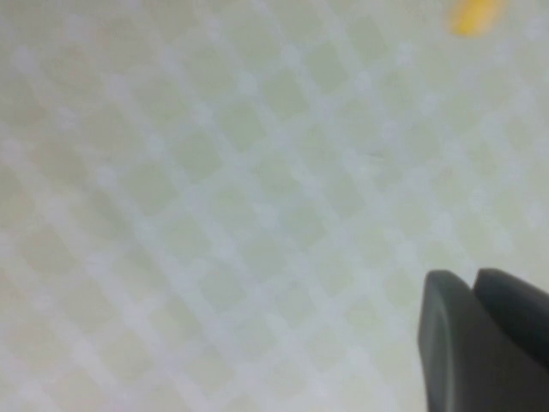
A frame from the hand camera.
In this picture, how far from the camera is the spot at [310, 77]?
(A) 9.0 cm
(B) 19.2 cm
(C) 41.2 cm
(C)
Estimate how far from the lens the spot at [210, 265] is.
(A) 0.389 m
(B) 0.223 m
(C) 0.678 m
(A)
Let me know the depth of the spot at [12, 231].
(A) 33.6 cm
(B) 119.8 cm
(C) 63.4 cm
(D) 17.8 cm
(A)
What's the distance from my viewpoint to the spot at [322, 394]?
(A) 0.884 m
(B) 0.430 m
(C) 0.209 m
(B)
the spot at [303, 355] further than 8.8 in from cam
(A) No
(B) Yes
(B)
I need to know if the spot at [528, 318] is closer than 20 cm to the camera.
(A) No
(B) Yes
(B)
